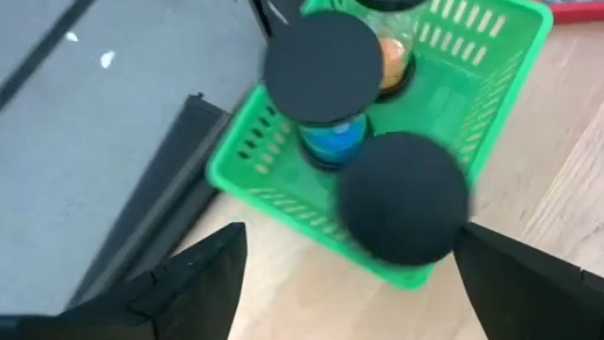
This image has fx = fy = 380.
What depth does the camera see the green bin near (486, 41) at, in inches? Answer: ~8 inches
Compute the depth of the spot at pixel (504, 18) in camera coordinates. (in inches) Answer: ~7 inches
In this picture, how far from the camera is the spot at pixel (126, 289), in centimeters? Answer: ~7 centimeters
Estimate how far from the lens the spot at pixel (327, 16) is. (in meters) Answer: ~0.14 meters
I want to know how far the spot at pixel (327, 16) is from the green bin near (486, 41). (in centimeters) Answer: ~11 centimeters
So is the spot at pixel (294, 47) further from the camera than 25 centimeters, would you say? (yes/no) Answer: no
